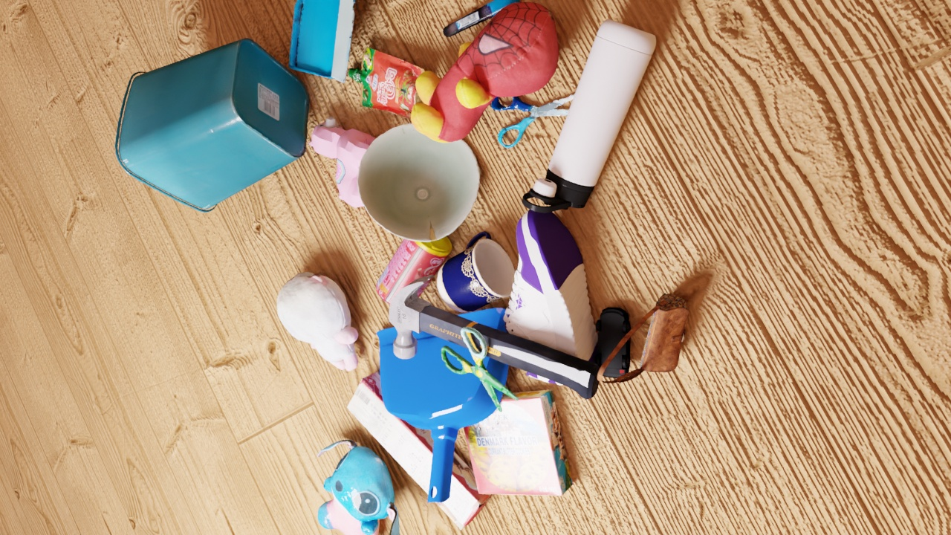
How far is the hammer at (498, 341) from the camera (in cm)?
90.0
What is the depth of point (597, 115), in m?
0.78
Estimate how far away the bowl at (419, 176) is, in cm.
97.0
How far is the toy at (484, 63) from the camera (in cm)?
86.5
